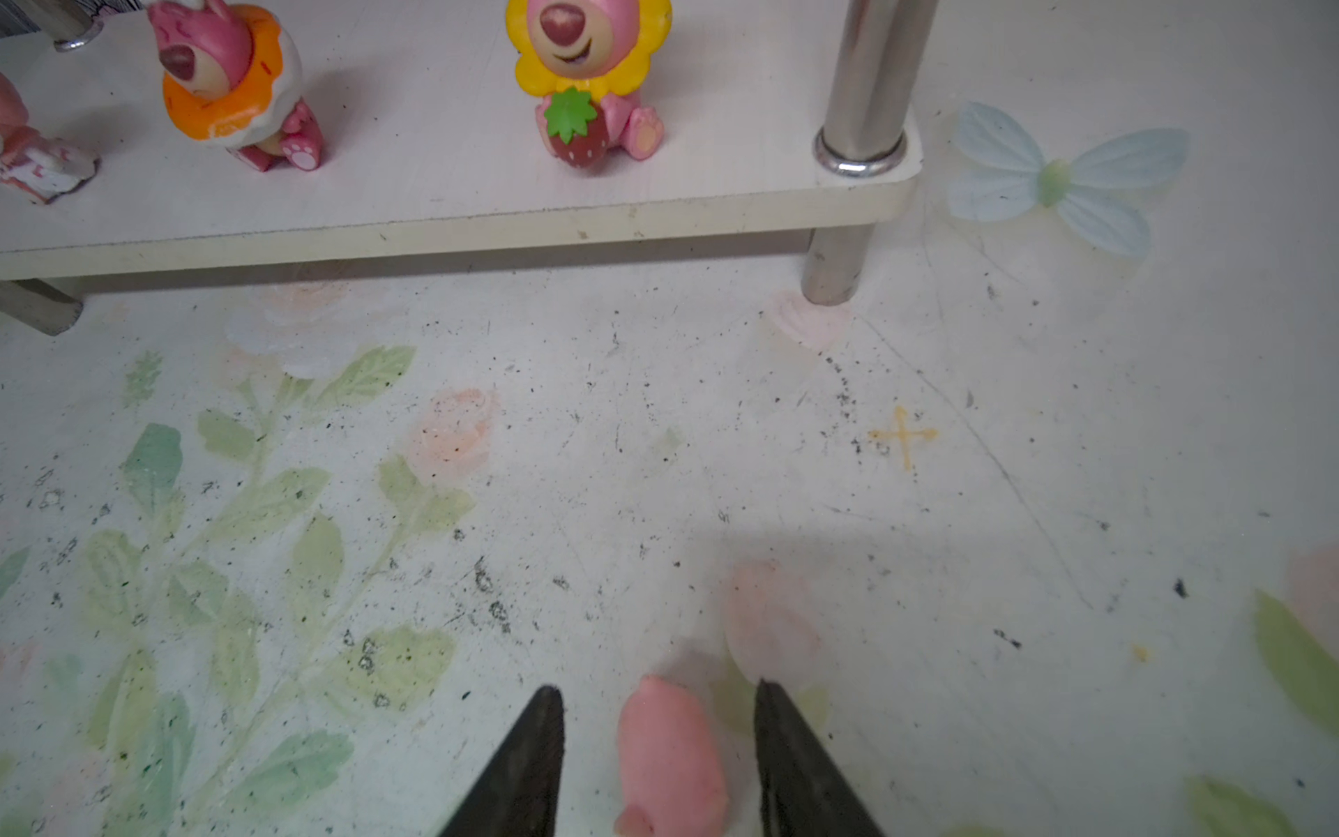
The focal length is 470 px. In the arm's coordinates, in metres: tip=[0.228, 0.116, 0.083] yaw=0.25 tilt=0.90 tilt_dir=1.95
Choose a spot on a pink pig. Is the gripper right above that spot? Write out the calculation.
Pink pig: at (671, 774)
Going straight down, the gripper lands at: (679, 695)
Offset right in the picture ~ -0.003 m
Offset up in the picture ~ -0.019 m
Picture right, in the arm's axes = (cos(yaw), sin(yaw)) = (cos(0.25), sin(0.25)) = (0.969, 0.247)
Picture up, in the arm's axes = (-sin(yaw), cos(yaw)) = (-0.247, 0.969)
Move = offset right * picture right + offset up * picture up = -0.003 * (0.969, 0.247) + (-0.019) * (-0.247, 0.969) = (0.002, -0.019) m
Goal = tip + move = (0.228, 0.116) + (0.002, -0.019) = (0.230, 0.097) m
Distance to move = sqrt(0.002**2 + (-0.019)**2) = 0.019 m
Lined up (within 0.02 m)? 0.019 < 0.02, so yes
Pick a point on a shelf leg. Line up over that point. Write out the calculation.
Shelf leg: at (858, 144)
Going straight down, the gripper lands at: (679, 695)
Offset right in the picture ~ 0.067 m
Offset up in the picture ~ 0.155 m
Picture right, in the arm's axes = (cos(yaw), sin(yaw)) = (cos(0.25), sin(0.25)) = (0.969, 0.247)
Picture up, in the arm's axes = (-sin(yaw), cos(yaw)) = (-0.247, 0.969)
Move = offset right * picture right + offset up * picture up = 0.067 * (0.969, 0.247) + 0.155 * (-0.247, 0.969) = (0.027, 0.167) m
Goal = tip + move = (0.228, 0.116) + (0.027, 0.167) = (0.255, 0.283) m
Distance to move = sqrt(0.027**2 + 0.167**2) = 0.169 m
Lined up to begin with (within 0.02 m)? 0.169 >= 0.02, so no
